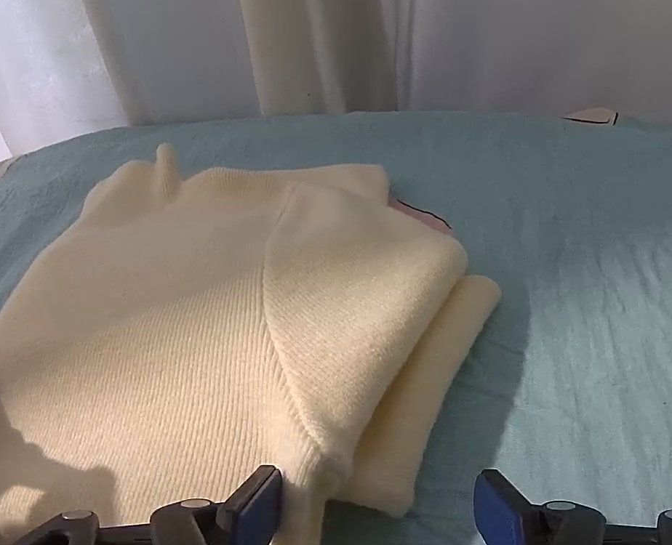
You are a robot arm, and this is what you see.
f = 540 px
Tell me the distance from the viewpoint to the spot at (122, 305). Round it. Reply in plain English. Its depth is about 23 cm.
Estimate how far from the lens the spot at (208, 476) is. Round it. Reply in plain English. I'd say 16 cm.
How far from the camera would you say the spot at (86, 244) is? Round it. Reply in plain English. Estimated at 29 cm.
Camera-to-spot at (105, 391) range? Round it. Reply in plain English. 19 cm or so.
Compute the depth of the spot at (1, 399) in camera coordinates. Round it. Reply in plain English. 20 cm, roughly.
I'm trying to tell which is farther from the camera, the spot at (369, 71) or the spot at (362, 432). Reply in plain English. It's the spot at (369, 71).
Please compute the straight-line distance between the spot at (369, 71) and the spot at (362, 432). Round it. Reply in plain English. Straight line: 43 cm.
What's the straight distance from the spot at (86, 244) over to the spot at (122, 305)? Round it. Reply in plain English. 8 cm or so.
